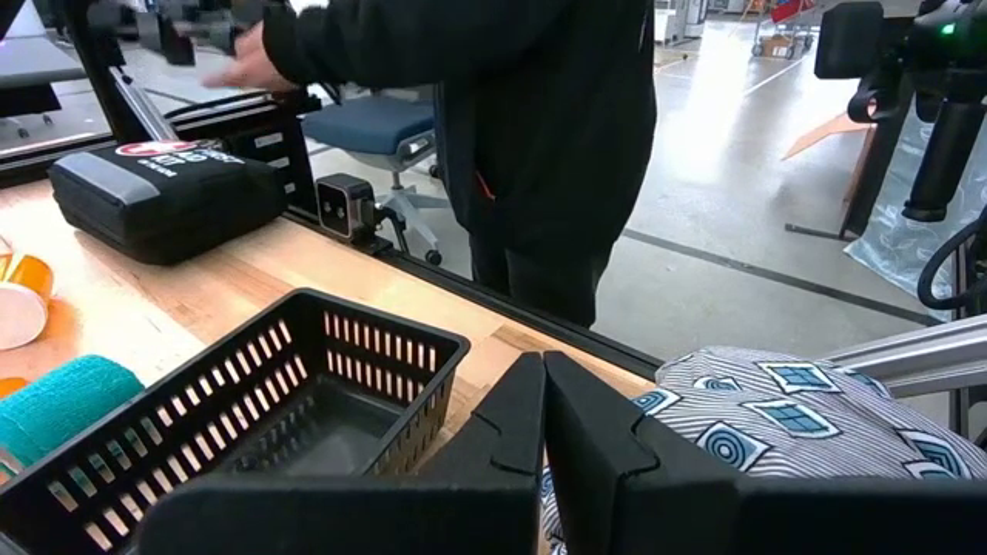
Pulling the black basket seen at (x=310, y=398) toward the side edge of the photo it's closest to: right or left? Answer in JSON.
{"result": "left"}

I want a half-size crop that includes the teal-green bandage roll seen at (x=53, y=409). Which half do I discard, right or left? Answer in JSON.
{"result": "right"}

